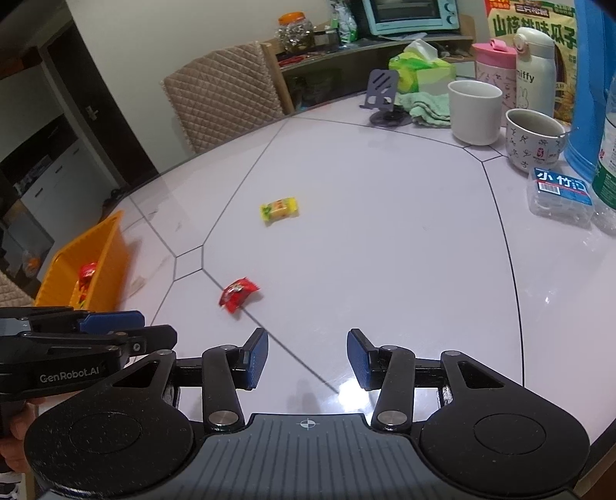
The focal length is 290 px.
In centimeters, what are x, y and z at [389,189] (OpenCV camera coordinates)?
(10.1, -9.6, 34.2)

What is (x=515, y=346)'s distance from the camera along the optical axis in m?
0.18

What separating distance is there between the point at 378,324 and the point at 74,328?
25.2 cm

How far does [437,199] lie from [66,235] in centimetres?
267.8

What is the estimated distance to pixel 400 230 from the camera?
0.29m

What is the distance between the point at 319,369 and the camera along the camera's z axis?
225 millimetres

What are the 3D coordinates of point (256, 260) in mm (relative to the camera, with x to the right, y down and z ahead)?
(-59, -5, 324)

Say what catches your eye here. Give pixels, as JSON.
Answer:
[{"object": "tissue pack", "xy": [560, 194]}]

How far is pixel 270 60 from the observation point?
2.782 feet

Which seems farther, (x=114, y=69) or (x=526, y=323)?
(x=114, y=69)

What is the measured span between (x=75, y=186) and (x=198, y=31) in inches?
80.96

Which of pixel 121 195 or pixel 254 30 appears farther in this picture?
pixel 121 195

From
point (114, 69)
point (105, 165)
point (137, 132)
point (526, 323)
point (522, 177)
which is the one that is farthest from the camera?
point (105, 165)

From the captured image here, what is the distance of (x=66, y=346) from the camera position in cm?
10.4

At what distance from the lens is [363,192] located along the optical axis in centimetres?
34.9

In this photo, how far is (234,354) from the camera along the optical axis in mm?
95

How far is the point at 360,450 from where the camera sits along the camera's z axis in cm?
4.8

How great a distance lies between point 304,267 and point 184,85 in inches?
42.90
